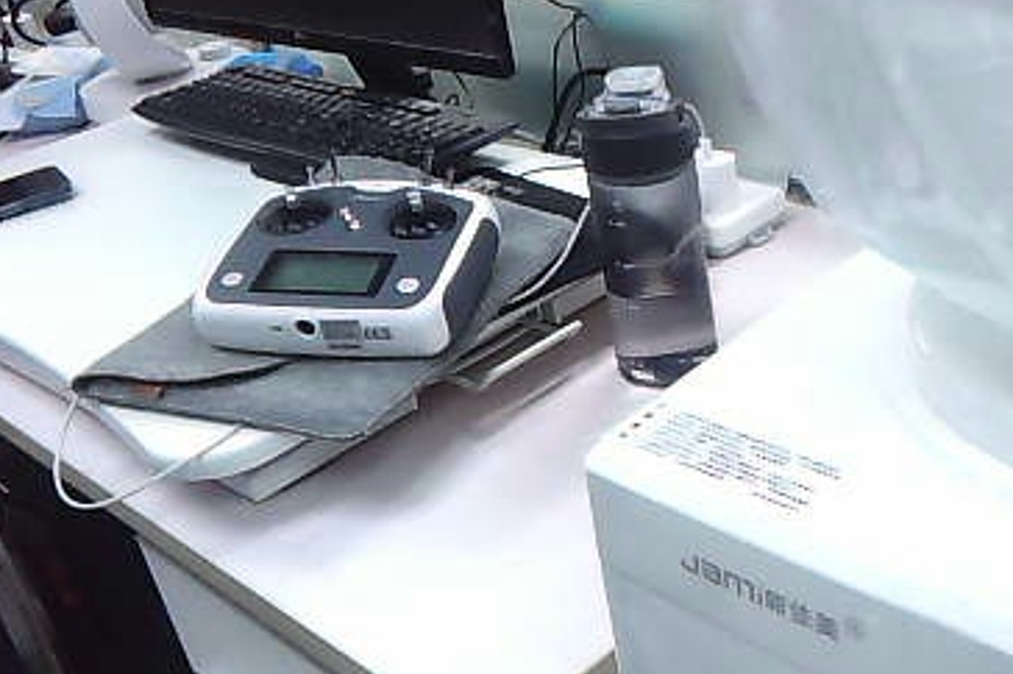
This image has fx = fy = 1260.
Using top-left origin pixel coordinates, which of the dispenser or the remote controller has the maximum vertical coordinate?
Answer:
the dispenser
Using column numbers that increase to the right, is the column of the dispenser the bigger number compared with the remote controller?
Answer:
yes
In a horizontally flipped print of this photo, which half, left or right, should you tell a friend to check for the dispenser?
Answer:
left
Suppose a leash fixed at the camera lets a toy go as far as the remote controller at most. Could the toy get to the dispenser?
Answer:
yes
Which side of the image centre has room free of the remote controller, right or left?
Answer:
right
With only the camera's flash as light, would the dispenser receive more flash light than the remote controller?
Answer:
yes
